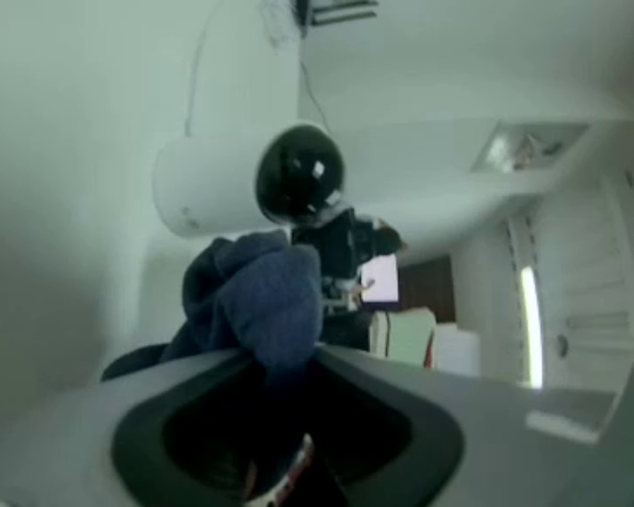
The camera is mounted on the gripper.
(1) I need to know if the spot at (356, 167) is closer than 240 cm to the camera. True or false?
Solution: True.
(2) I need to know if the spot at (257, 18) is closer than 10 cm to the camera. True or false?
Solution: False.
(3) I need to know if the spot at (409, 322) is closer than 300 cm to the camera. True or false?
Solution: True.
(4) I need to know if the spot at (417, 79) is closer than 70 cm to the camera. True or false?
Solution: False.
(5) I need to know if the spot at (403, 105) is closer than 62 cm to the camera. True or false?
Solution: False.
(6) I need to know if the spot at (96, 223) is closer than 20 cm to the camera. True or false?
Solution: True.
